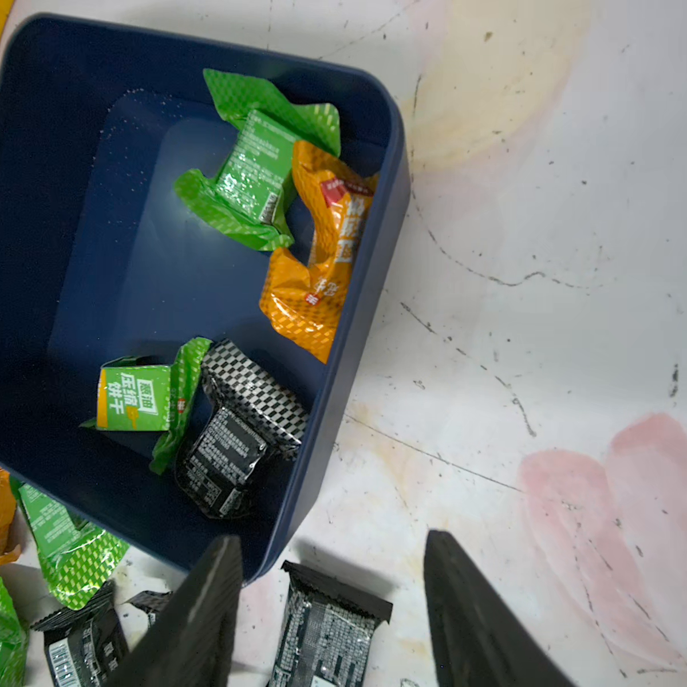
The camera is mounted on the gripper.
In a top-to-bottom list of what's in the photo, would the black cookie packet at [83, 635] be placed ahead of the green packet at [240, 201]? no
On a slide of this picture viewed from its reverse side, which way from the green packet at [240, 201] is the black cookie packet at [83, 635], right or left? right
If a robot asked for the rightmost of the black cookie packet at [83, 635] and the green packet at [240, 201] picked the black cookie packet at [83, 635], did it make a mistake? yes
